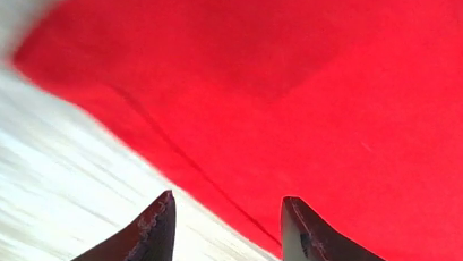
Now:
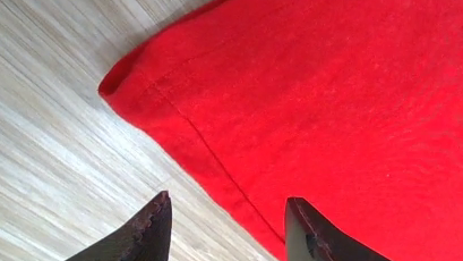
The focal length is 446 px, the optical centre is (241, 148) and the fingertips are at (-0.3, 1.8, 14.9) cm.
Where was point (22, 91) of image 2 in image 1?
out of view
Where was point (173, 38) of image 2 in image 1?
out of view
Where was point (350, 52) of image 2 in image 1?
[302, 5]
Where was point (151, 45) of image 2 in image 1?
[61, 6]
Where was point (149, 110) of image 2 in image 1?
[71, 79]
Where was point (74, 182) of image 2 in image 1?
[12, 162]
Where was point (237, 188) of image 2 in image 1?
[192, 165]
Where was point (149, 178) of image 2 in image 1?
[91, 154]
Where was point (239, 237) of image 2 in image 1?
[205, 218]
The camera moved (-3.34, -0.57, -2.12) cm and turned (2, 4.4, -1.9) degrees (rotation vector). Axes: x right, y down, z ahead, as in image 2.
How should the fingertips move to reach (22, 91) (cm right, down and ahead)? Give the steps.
Same point in image 1: out of view, so can't triangulate
Depth ≈ 15.8 cm
Right of the camera = (x - centre x) * depth / focal length = (22 - 241) * 15.8 / 446 = -7.8 cm
Down from the camera = (y - centre y) * depth / focal length = (91 - 148) * 15.8 / 446 = -2.0 cm
Offset = (right, down, depth) - fingertips = (-7.8, -2.0, 15.8) - (-0.3, 1.8, 14.9) = (-7.5, -3.8, 0.9) cm
Would closing now pinch that exact spot? no
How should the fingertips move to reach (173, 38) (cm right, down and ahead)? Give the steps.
Same point in image 1: out of view, so can't triangulate
Depth ≈ 15.6 cm
Right of the camera = (x - centre x) * depth / focal length = (173 - 241) * 15.6 / 446 = -2.4 cm
Down from the camera = (y - centre y) * depth / focal length = (38 - 148) * 15.6 / 446 = -3.8 cm
Offset = (right, down, depth) - fingertips = (-2.4, -3.8, 15.6) - (-0.3, 1.8, 14.9) = (-2.1, -5.6, 0.7) cm
Would closing now pinch that exact spot? no
